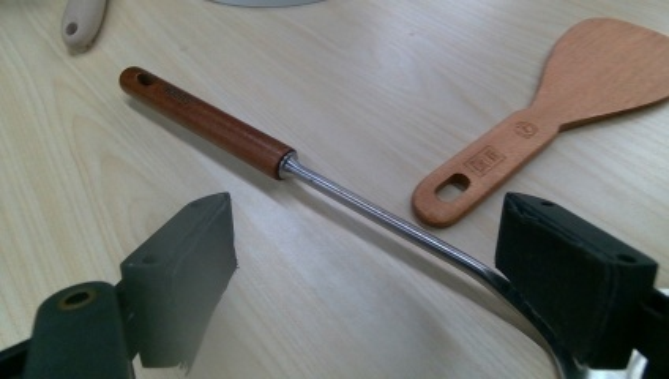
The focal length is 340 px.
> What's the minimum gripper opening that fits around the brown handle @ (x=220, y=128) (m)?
Just about 0.017 meters.
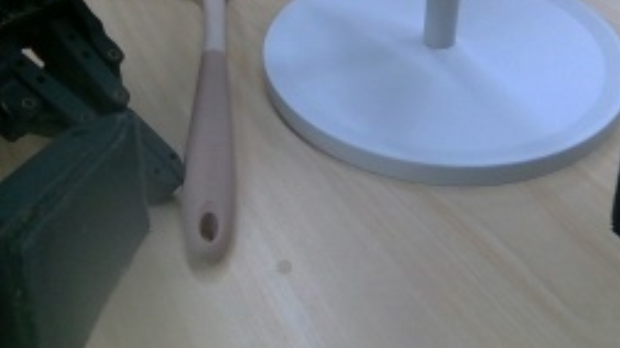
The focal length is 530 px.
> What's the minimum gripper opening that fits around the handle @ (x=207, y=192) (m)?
Just about 0.022 meters.
